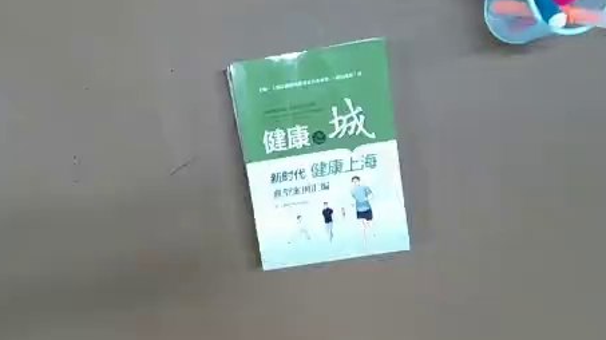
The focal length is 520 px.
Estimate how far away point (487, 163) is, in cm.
63.1
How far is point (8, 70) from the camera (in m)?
0.61
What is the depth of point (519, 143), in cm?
62.8
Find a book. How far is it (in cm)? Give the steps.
Pixel: (313, 109)
Opposite edges: (305, 51), (335, 259)
Span in pixels = sqrt((335 - 305)**2 + (259 - 51)**2) = 210 px
Real span ~ 23.9 cm
Depth = focal length * real span / span in pixels = 520 * 23.9 / 210 = 59.2 cm
